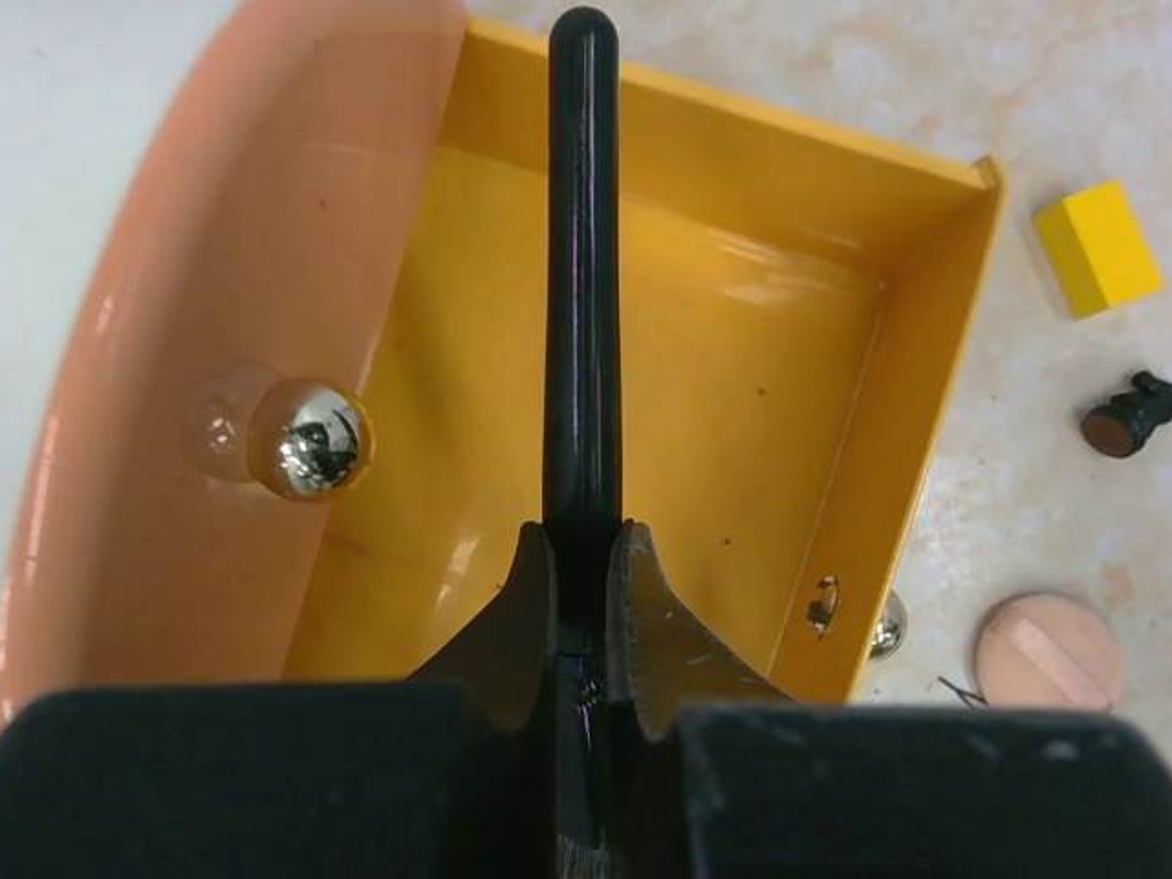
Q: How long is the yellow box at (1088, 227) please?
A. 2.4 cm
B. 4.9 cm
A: B
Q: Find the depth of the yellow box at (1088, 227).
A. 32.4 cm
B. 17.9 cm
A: A
